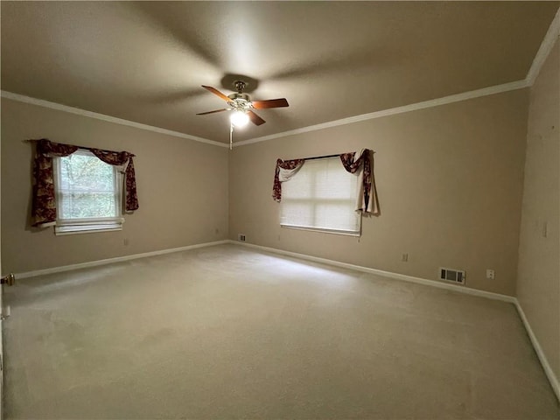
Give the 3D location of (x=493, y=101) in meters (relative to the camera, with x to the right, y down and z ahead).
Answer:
(2.56, -1.30, 2.78)

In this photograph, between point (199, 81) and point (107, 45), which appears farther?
point (199, 81)

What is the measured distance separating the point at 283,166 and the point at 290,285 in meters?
2.50

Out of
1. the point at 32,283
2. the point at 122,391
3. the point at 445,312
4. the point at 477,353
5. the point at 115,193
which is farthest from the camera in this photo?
the point at 115,193

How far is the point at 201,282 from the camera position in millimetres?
3242

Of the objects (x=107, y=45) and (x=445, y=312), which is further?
(x=445, y=312)

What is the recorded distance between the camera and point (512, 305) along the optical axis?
265 centimetres

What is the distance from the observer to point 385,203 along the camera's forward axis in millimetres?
3619

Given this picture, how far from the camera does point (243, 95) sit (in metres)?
2.88

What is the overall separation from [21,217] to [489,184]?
6.28 meters

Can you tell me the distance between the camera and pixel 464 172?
9.78 ft

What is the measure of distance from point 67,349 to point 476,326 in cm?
356

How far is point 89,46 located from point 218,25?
49.6 inches

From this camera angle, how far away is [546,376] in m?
1.60

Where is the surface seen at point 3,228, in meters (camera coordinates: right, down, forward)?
(-3.79, 0.26, 3.17)

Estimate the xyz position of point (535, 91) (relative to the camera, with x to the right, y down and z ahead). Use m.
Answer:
(2.62, -1.21, 2.37)

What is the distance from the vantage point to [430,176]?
3.22 meters

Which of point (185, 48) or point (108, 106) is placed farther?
point (108, 106)

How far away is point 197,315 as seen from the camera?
7.70ft

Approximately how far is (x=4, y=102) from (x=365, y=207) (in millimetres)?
5316

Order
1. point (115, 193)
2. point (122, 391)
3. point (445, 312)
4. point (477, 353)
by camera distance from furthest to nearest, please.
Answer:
1. point (115, 193)
2. point (445, 312)
3. point (477, 353)
4. point (122, 391)

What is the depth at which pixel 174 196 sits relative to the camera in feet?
16.3

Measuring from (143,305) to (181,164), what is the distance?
3280 mm
